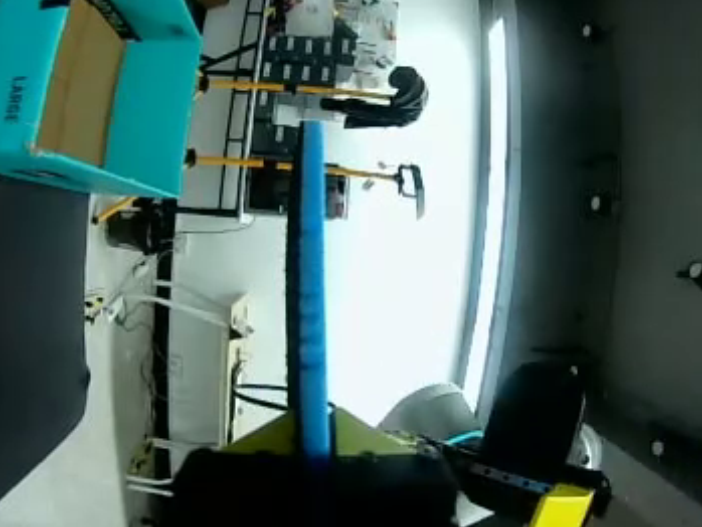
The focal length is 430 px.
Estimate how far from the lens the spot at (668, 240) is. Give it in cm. 226.4 centimetres
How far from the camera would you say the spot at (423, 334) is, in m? 3.255 metres
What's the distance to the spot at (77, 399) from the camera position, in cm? 57.8 centimetres
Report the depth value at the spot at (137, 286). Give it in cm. 265.1 centimetres
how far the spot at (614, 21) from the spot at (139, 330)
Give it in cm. 449.1 centimetres
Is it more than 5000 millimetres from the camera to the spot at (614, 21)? no
